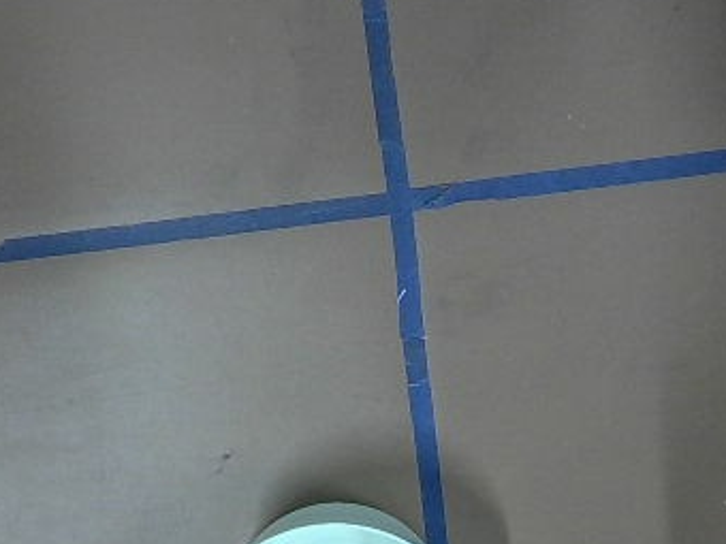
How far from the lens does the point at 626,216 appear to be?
434 mm

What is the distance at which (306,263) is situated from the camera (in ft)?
1.44

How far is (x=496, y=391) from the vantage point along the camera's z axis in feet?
1.49

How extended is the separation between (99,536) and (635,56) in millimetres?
327

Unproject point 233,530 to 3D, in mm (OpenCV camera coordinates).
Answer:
(-62, 123, 469)

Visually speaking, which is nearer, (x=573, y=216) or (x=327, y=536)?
(x=573, y=216)

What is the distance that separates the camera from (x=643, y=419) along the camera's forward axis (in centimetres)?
45.5

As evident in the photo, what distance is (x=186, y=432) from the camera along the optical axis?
45.8cm

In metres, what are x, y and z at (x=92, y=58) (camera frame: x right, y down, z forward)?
(-0.113, -0.089, 0.421)

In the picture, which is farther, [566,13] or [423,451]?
[423,451]

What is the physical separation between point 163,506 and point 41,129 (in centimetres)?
18.2

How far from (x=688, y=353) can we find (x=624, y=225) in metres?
0.07

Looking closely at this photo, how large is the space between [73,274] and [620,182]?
0.24 m

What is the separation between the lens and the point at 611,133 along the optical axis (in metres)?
0.43

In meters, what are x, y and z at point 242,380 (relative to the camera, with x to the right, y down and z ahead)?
(-0.055, 0.050, 0.452)

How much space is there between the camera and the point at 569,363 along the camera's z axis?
17.70 inches

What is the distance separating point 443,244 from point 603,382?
9.8cm

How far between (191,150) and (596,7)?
0.591ft

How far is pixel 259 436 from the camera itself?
0.46 metres

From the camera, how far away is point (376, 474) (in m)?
0.46

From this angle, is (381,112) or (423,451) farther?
(423,451)
